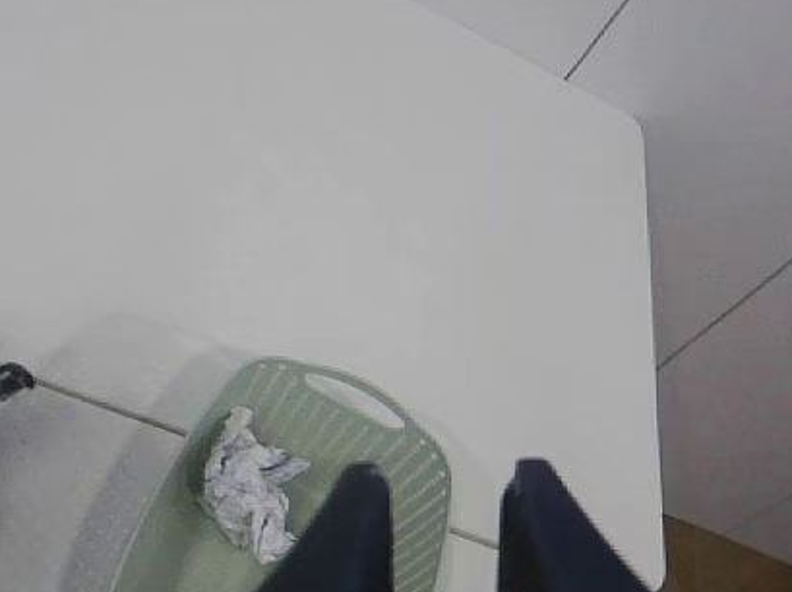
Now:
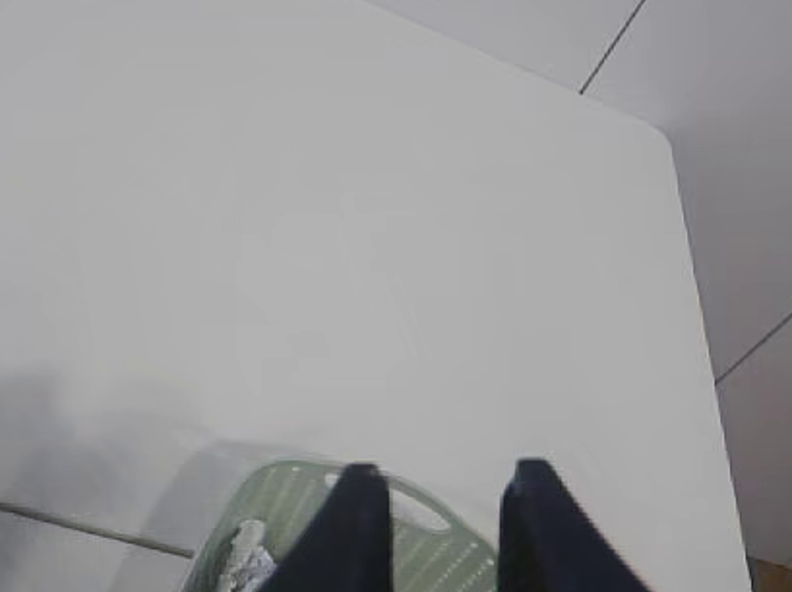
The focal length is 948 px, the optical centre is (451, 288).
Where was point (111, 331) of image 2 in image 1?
[130, 246]
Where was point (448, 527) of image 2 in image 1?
[402, 425]
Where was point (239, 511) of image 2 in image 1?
[230, 400]
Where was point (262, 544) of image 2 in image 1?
[248, 427]
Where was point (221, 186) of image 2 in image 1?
[232, 131]
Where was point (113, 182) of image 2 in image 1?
[138, 119]
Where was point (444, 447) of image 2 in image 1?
[408, 372]
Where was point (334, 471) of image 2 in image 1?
[311, 372]
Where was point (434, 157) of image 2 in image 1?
[424, 123]
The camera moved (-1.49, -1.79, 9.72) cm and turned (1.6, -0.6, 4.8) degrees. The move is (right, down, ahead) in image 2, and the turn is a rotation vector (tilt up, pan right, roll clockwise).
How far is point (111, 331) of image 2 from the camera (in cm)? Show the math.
Match in image 1: (130, 246)
Lens distortion: small
Without the rotation = (130, 246) rotated by (-1.6, 0.6, -4.8) degrees = (140, 299)
Shift in y = 299 - 331 = -32 px
Pixels from centre = 299 - 288 = 11 px
Depth = (focal length * move down - pixels from centre * move ahead) / shift = (948 * (-1.79) - 11 * 9.72) / (-32) = (-1696.92 - 106.92) / (-32) = -1803.84 / (-32) = 56.4 cm
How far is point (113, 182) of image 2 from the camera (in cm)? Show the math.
Match in image 1: (138, 119)
Lens distortion: small
Without the rotation = (138, 119) rotated by (-1.6, 0.6, -4.8) degrees = (138, 173)
Shift in x = 138 - 113 = 25 px
Pixels from centre = 138 - 451 = -313 px
Depth = (focal length * move right - pixels from centre * move ahead) / shift = (948 * (-1.49) - (-313) * 9.72) / 25 = (-1412.52 - (-3042.36)) / 25 = 1629.84 / 25 = 65.2 cm
